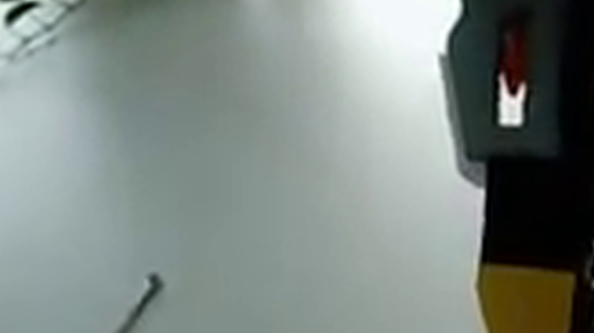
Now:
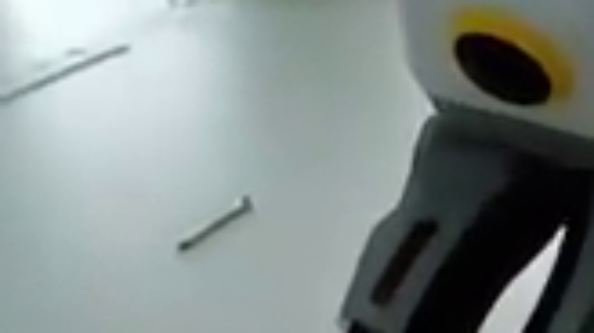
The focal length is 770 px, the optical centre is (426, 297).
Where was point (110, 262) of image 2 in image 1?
out of view
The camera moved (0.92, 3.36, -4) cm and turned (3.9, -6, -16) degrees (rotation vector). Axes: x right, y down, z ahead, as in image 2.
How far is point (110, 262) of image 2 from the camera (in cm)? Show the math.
Match in image 1: out of view, so can't triangulate
Depth ≈ 33.0 cm
